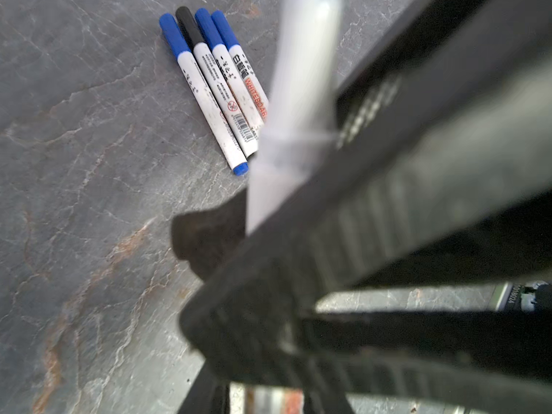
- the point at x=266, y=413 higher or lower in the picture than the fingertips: lower
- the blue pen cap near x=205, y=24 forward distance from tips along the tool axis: 20 cm
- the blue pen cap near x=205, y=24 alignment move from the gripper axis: left by 4 cm and up by 13 cm
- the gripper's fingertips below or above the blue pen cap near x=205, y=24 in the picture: below
